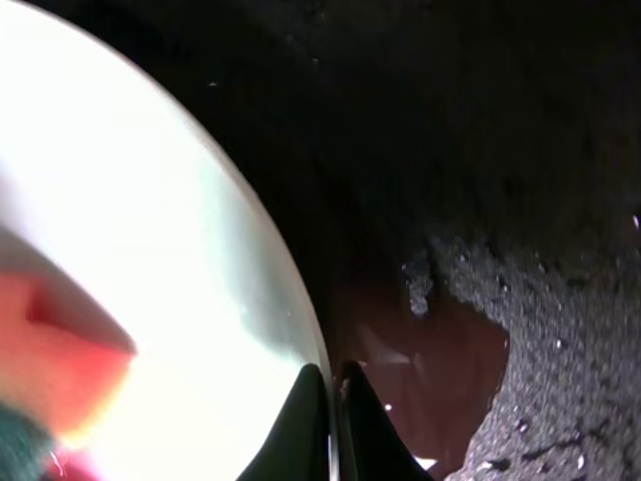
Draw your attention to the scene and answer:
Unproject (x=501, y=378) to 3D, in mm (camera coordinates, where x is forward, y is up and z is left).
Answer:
(112, -36, -47)

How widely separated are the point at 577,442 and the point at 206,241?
11.3 centimetres

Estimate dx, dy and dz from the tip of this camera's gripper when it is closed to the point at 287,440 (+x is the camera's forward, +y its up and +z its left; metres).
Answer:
(-0.032, 0.005, 0.005)

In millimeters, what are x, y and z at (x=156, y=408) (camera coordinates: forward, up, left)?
(133, -52, 50)

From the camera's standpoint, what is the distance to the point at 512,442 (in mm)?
116

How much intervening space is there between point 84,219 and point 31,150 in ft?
0.079

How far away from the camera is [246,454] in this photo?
12.2cm

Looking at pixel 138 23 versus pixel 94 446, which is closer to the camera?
pixel 138 23

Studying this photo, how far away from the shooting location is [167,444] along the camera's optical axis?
13.2cm

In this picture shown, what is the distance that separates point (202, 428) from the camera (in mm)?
128

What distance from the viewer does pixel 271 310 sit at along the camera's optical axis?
118 millimetres

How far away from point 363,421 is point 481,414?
6.3cm

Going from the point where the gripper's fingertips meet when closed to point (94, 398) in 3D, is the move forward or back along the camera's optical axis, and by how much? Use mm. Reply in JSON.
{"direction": "forward", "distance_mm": 43}

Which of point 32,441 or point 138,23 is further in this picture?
point 32,441

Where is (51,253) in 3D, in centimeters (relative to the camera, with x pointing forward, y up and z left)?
(13.2, -0.4, 8.3)

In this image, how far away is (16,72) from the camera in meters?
0.113

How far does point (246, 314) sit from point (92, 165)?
60mm

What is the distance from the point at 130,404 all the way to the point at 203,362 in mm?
31

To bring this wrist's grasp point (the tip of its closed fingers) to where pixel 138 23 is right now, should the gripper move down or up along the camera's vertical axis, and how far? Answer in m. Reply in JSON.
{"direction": "up", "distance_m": 0.089}

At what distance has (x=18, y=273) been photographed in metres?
0.136

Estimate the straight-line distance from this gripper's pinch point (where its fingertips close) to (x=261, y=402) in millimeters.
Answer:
32

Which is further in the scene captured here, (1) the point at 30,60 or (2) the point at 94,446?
(2) the point at 94,446

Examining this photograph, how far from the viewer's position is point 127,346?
0.133m

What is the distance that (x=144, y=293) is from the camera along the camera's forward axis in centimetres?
12.9
